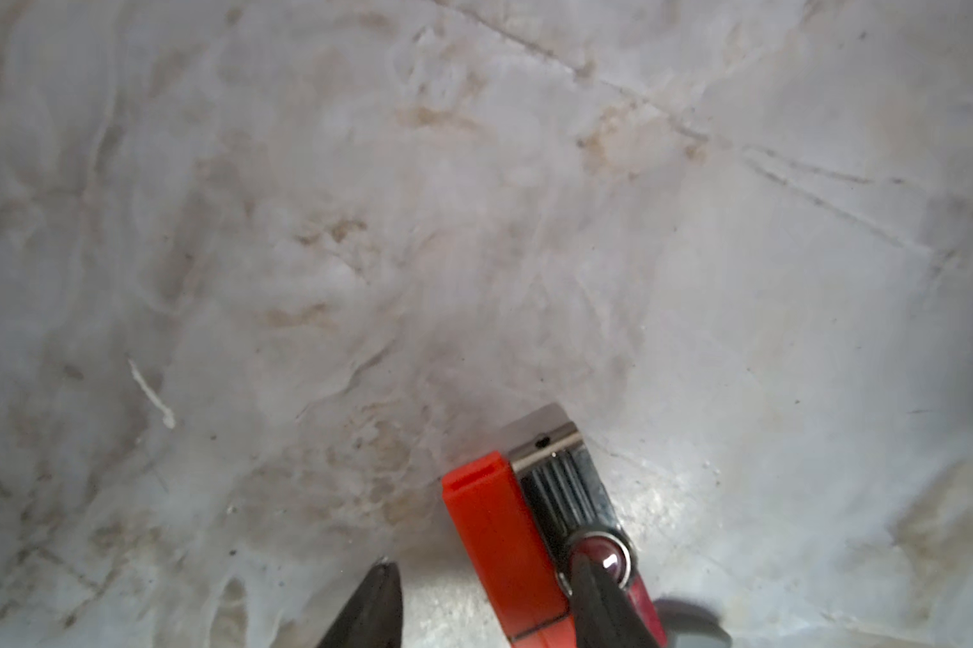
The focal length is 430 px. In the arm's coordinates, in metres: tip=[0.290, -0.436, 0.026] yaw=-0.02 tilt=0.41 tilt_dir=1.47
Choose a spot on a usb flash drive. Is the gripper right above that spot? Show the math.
Usb flash drive: at (497, 553)
Going straight down, the gripper lands at: (491, 574)
Error right in the picture ≈ 0.001 m
Error up in the picture ≈ 0.004 m
Picture right, in the arm's axes = (cos(yaw), sin(yaw)) = (cos(-0.02), sin(-0.02)) = (1.000, -0.020)
Picture up, in the arm's axes = (-sin(yaw), cos(yaw)) = (0.020, 1.000)
Move = error right × picture right + error up × picture up = 0.001 × (1.000, -0.020) + 0.004 × (0.020, 1.000) = (0.001, 0.004) m
Target = tip + move = (0.290, -0.436) + (0.001, 0.004) = (0.291, -0.432) m
Distance to move = √(0.001² + 0.004²) = 0.004 m
Lined up (within 0.02 m)? 0.004 < 0.02, so yes
